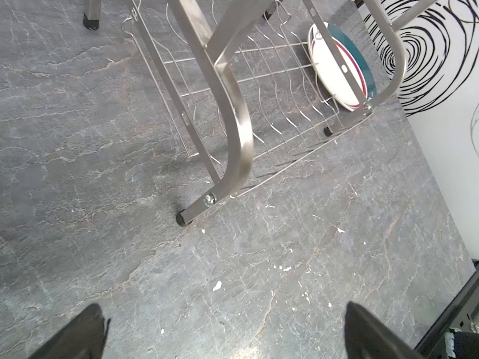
**Question:** Which way to the dish rack seen at (257, 113) from the tool tip, left or right?
**Answer:** right

**Question:** Quick check: fingertips to the dish rack seen at (257, 113), along the approach axis, how far? Use cm.
**Answer:** 31.1 centimetres

